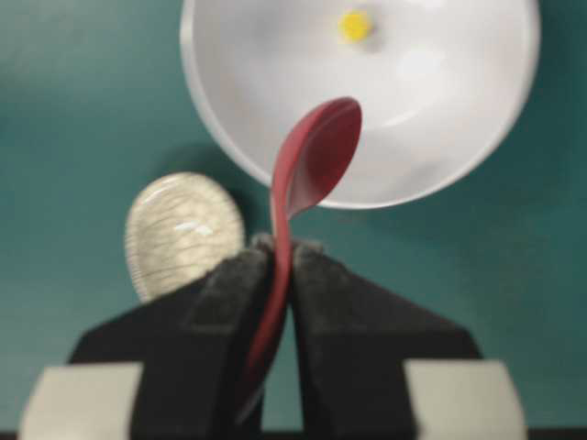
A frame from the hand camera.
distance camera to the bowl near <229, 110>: 28.5 cm
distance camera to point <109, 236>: 35.6 cm
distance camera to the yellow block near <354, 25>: 30.2 cm
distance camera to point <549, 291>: 32.8 cm
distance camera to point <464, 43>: 29.5 cm
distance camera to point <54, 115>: 35.3 cm
